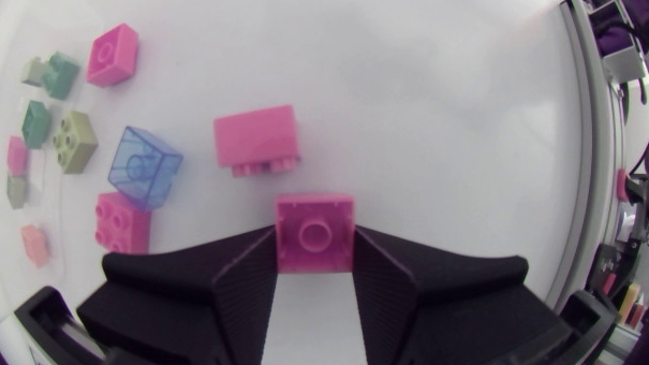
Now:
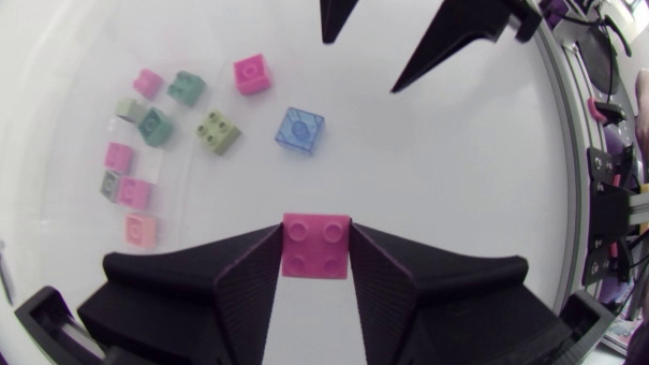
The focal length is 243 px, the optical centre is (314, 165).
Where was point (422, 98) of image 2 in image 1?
[373, 116]
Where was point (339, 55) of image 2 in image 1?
[241, 18]
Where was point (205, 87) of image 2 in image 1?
[79, 71]
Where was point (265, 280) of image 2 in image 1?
on the gripper
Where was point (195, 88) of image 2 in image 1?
[63, 76]
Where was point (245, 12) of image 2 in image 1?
out of view
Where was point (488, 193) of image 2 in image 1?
hidden
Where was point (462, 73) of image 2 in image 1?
[463, 79]
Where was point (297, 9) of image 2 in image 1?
out of view
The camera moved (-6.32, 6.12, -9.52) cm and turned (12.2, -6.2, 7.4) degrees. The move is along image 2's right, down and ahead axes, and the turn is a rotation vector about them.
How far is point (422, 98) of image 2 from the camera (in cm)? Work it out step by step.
Match in image 1: (373, 116)
Lens distortion: too large to triangulate
Depth ≈ 21.4 cm
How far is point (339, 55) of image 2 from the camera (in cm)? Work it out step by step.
Match in image 1: (241, 18)
Lens distortion: too large to triangulate
Depth ≈ 23.3 cm
